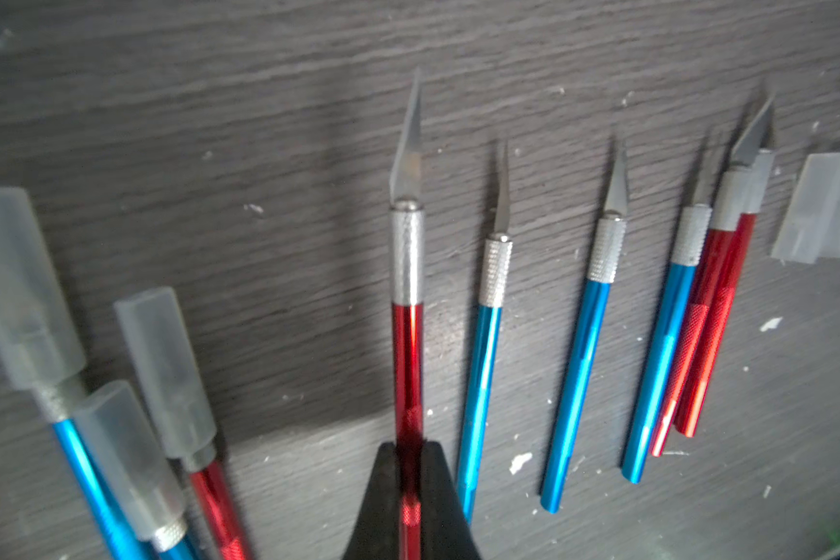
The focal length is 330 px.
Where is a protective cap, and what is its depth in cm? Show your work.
Location: (112, 423)
Opposite edges: (96, 391), (162, 528)
Size in the image = √((162 - 96)² + (528 - 391)²) = 152 px
Actual size ≈ 3.9 cm
Distance = focal length · actual size / size in the image = 330 · 3.9 / 152 = 8.5 cm
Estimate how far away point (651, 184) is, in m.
0.112
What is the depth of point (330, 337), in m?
0.096
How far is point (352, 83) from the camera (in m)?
0.080
